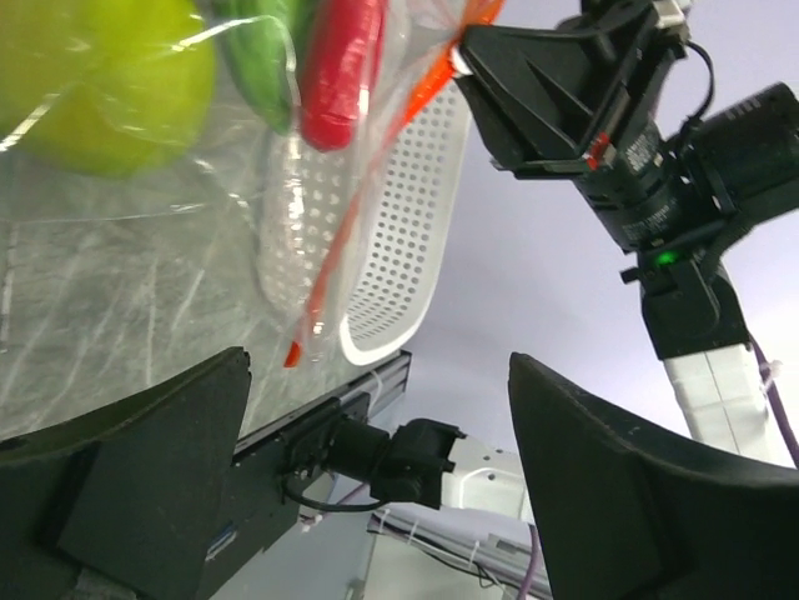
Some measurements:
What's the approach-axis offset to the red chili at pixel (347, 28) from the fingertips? 10.2 centimeters
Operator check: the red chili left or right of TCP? left
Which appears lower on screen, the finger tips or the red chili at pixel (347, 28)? the finger tips
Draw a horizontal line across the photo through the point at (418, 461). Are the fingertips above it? yes
